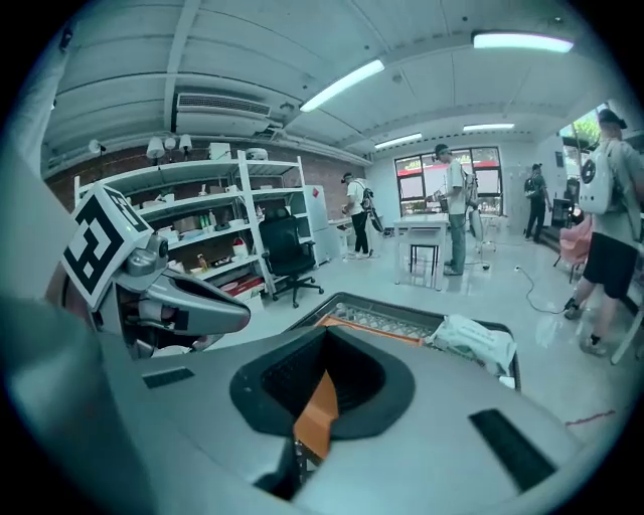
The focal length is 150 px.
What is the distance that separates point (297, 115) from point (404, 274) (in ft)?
9.912

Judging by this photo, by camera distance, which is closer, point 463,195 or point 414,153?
point 463,195

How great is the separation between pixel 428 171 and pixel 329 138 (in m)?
3.263

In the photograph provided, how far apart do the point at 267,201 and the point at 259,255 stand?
1.170m

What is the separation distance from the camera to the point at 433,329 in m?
0.356

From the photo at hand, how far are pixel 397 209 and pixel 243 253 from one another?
200.33 inches

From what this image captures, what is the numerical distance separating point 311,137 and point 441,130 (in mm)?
3410

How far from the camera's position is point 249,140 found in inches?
82.83

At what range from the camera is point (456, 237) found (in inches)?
60.45

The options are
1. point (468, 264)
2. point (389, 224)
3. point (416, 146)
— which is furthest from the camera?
point (389, 224)

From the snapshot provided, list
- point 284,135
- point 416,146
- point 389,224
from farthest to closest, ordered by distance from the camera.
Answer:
1. point 389,224
2. point 416,146
3. point 284,135

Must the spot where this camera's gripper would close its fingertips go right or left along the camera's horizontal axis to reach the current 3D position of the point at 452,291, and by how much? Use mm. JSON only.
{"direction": "right", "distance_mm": 1391}

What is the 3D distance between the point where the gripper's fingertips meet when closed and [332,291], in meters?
1.878

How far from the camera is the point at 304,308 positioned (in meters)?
1.652

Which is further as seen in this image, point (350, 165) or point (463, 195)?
point (350, 165)

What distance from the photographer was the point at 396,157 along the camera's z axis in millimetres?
4377

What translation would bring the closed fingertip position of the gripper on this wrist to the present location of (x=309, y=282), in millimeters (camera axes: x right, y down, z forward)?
(-268, 413, 2157)

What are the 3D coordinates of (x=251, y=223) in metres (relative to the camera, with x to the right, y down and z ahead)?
(-0.987, -0.358, 1.821)

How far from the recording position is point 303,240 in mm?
2633

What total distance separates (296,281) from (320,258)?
103.1cm

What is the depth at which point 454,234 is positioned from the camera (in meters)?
1.556

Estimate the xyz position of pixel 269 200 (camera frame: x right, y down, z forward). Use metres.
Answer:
(-1.067, -0.930, 2.595)

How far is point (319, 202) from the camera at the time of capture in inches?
108.67

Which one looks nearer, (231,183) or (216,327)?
(216,327)

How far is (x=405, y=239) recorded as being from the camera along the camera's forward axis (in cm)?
164.6

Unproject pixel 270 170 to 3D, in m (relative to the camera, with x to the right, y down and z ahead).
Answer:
(-0.954, -1.349, 2.262)

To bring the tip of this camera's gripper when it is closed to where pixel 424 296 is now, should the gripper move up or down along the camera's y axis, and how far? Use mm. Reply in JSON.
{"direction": "down", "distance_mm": 431}
